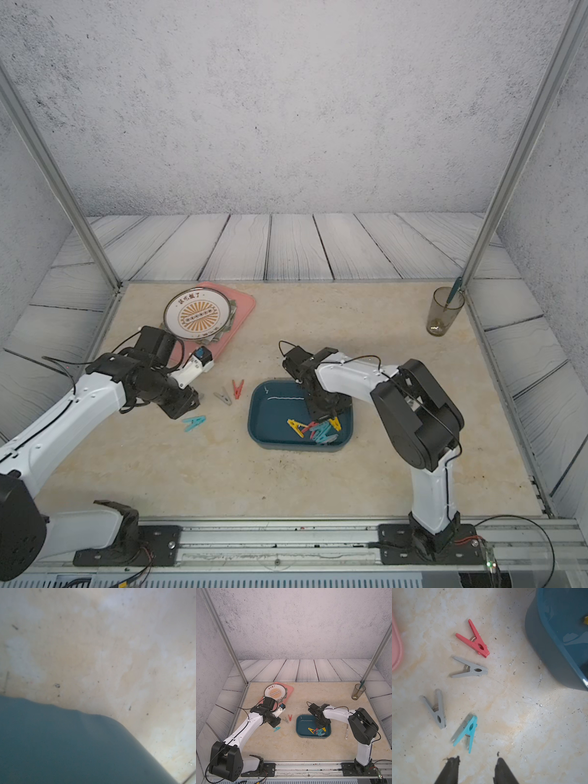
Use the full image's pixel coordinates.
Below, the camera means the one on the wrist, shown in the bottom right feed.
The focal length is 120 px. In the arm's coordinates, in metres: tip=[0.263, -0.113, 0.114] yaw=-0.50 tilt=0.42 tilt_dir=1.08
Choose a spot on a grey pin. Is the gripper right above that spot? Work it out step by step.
Grey pin: at (437, 709)
Where the gripper would land: (472, 722)
Error right in the image ≈ -0.053 m
Error up in the image ≈ 0.018 m
Image right, in the arm's axes = (cos(yaw), sin(yaw)) = (cos(-0.50), sin(-0.50)) = (0.878, -0.479)
Image up, in the arm's axes = (-sin(yaw), cos(yaw)) = (0.479, 0.878)
Move = error right × image right + error up × image up = -0.053 × (0.878, -0.479) + 0.018 × (0.479, 0.878) = (-0.038, 0.041) m
Target = tip + move = (0.263, -0.113) + (-0.038, 0.041) = (0.225, -0.072) m
Length of the move = √((-0.038)² + 0.041²) = 0.056 m
Lined up (within 0.02 m)? 0.056 ≥ 0.02, so no
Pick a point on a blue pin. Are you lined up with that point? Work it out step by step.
Blue pin: at (466, 733)
Where the gripper would land: (472, 722)
Error right in the image ≈ -0.009 m
Error up in the image ≈ -0.016 m
Image right, in the arm's axes = (cos(yaw), sin(yaw)) = (cos(-0.50), sin(-0.50)) = (0.878, -0.479)
Image up, in the arm's axes = (-sin(yaw), cos(yaw)) = (0.479, 0.878)
Move = error right × image right + error up × image up = -0.009 × (0.878, -0.479) + (-0.016) × (0.479, 0.878) = (-0.016, -0.010) m
Target = tip + move = (0.263, -0.113) + (-0.016, -0.010) = (0.247, -0.123) m
Length of the move = √((-0.016)² + (-0.010)²) = 0.019 m
Lined up (within 0.02 m)? 0.019 < 0.02, so yes
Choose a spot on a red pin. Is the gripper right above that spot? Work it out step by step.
Red pin: at (473, 638)
Where the gripper would land: (472, 722)
Error right in the image ≈ 0.004 m
Error up in the image ≈ 0.118 m
Image right, in the arm's axes = (cos(yaw), sin(yaw)) = (cos(-0.50), sin(-0.50)) = (0.878, -0.479)
Image up, in the arm's axes = (-sin(yaw), cos(yaw)) = (0.479, 0.878)
Move = error right × image right + error up × image up = 0.004 × (0.878, -0.479) + 0.118 × (0.479, 0.878) = (0.060, 0.102) m
Target = tip + move = (0.263, -0.113) + (0.060, 0.102) = (0.323, -0.011) m
Length of the move = √(0.060² + 0.102²) = 0.118 m
Lined up (within 0.02 m)? 0.118 ≥ 0.02, so no
